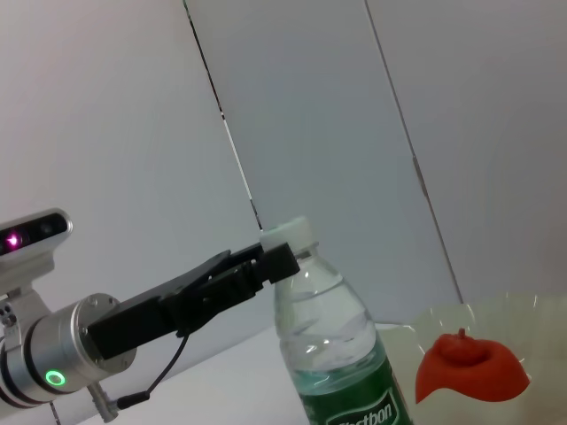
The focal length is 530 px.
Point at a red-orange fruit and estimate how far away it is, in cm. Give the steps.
Pixel: (465, 367)
Endpoints: (419, 366), (521, 365)
Apparent size = √((521 − 419)² + (366 − 365)²) = 102 px
Actual size ≈ 7.7 cm
Depth = focal length × actual size / apparent size = 530 × 7.7 / 102 = 40.0 cm
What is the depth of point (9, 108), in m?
0.777
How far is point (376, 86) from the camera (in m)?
0.640
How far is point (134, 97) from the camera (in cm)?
87.6
